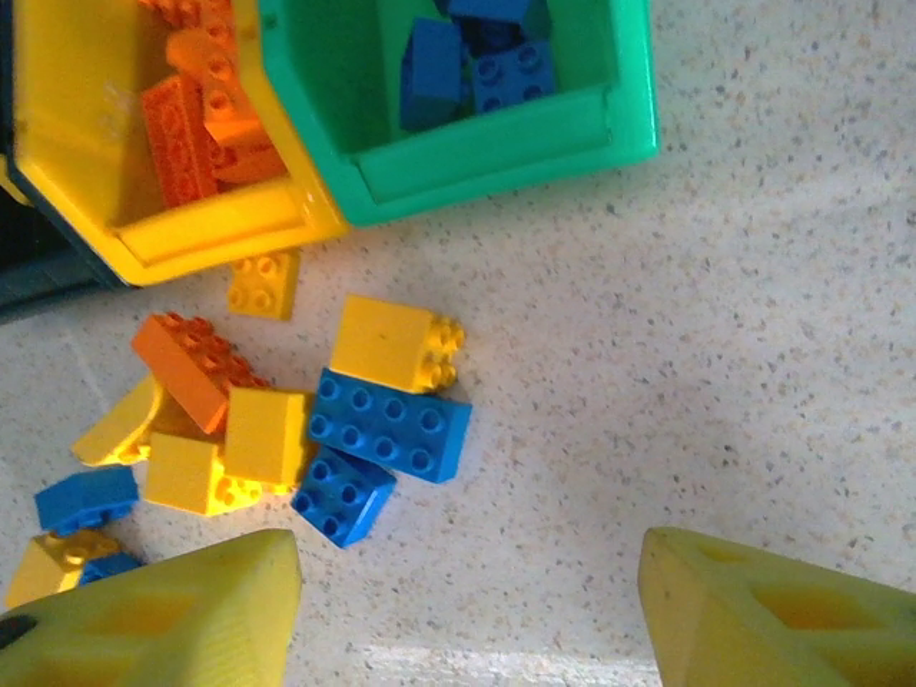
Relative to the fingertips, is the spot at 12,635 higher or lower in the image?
lower
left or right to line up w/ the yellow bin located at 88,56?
left
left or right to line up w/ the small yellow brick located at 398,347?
left
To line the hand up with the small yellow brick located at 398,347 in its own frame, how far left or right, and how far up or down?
0.025 m left, 0.022 m down
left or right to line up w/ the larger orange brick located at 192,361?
left
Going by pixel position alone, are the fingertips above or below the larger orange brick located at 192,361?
below
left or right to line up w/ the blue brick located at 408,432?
left
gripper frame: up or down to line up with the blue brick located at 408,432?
down
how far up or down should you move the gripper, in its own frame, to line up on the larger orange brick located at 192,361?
0.043 m down
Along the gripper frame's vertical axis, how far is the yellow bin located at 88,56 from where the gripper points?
0.080 m up
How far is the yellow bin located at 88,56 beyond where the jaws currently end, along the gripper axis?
0.214 m
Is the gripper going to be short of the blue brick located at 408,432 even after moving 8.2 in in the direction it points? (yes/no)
no
